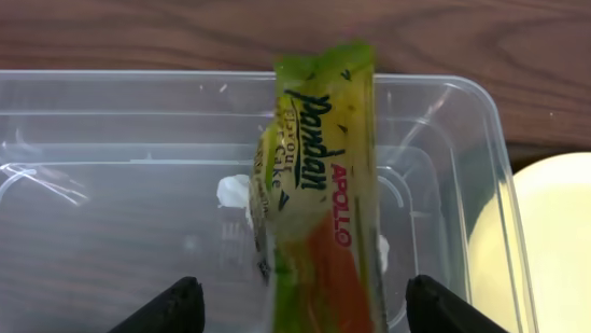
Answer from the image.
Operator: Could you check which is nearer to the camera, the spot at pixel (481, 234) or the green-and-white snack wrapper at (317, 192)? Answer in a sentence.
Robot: Checking the spot at pixel (481, 234) against the green-and-white snack wrapper at (317, 192), the one with less depth is the green-and-white snack wrapper at (317, 192).
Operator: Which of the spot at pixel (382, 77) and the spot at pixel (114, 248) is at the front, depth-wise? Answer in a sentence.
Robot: Comparing the spot at pixel (382, 77) and the spot at pixel (114, 248), the smaller distance from the camera belongs to the spot at pixel (382, 77).
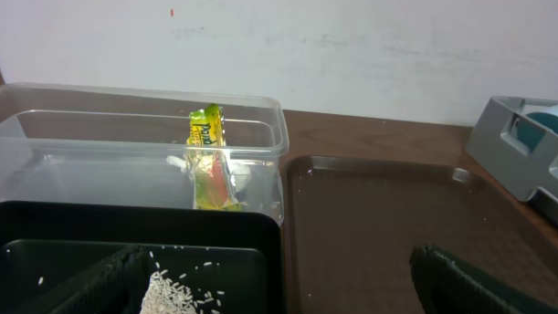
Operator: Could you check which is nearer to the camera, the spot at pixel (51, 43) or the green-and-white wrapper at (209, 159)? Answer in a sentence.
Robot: Checking the spot at pixel (51, 43) against the green-and-white wrapper at (209, 159), the one with less depth is the green-and-white wrapper at (209, 159).
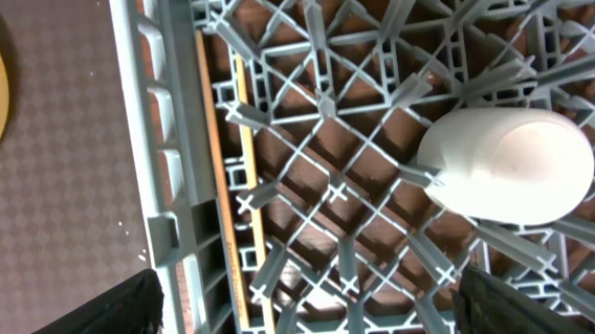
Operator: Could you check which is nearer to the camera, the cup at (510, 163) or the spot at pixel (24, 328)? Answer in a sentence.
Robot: Checking the cup at (510, 163) against the spot at pixel (24, 328), the one with less depth is the cup at (510, 163).
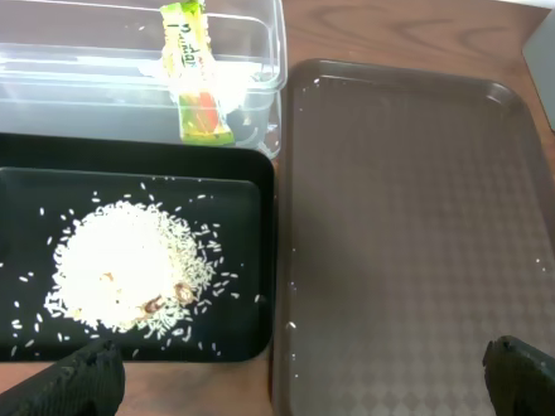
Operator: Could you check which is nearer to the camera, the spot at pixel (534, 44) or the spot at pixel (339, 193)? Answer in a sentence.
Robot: Checking the spot at pixel (534, 44) against the spot at pixel (339, 193), the one with less depth is the spot at pixel (339, 193).
